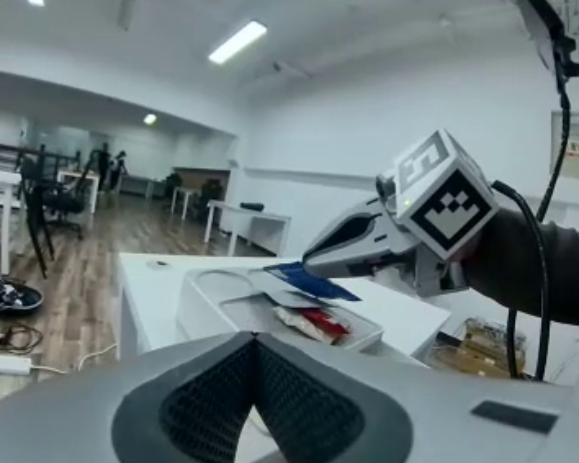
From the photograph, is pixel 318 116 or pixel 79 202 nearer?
pixel 79 202

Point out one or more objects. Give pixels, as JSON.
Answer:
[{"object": "blue packet", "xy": [311, 283]}]

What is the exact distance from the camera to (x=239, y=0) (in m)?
2.308

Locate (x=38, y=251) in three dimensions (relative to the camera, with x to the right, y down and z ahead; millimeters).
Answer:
(-1841, 191, 1293)

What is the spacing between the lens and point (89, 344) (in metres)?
1.024

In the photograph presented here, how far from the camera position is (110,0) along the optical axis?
2.086m

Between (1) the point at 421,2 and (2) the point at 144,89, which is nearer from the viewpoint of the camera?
(1) the point at 421,2

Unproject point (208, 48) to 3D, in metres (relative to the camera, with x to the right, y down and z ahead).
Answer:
(-1.277, -3.056, 3.328)

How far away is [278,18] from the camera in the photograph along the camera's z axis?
2.534 metres

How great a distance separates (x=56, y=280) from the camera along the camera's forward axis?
55.66 inches

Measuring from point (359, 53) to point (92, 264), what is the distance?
155.30 inches

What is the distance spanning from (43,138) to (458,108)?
22.504 ft

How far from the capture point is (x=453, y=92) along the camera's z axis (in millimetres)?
2080

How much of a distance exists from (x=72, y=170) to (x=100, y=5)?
9.422ft

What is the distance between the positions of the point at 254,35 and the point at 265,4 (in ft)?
1.908

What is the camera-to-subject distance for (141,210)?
5.033 metres

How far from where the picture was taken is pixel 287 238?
389.2 centimetres

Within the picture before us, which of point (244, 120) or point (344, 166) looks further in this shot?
point (244, 120)
